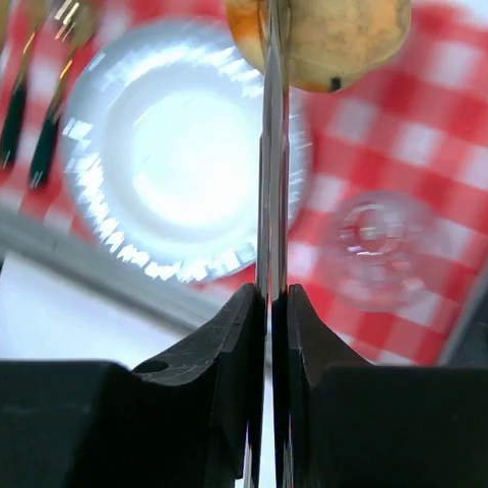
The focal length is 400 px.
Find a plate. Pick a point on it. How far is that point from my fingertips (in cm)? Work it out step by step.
Where the fingertips would meet: at (271, 292), depth ≈ 14.9 cm
Plate: at (162, 122), depth ≈ 34.8 cm
Forward = object depth - fingertip depth = 34.8 - 14.9 = 19.9 cm
Right of the fingertips ≈ -10.4 cm
Down from the fingertips ≈ -12.3 cm
Total distance = √(forward² + right² + down²) = √(19.9² + (-10.4)² + (-12.3)²) = 25.6 cm
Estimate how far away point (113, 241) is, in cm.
34.8
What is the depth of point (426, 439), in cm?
3.0
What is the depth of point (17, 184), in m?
0.383
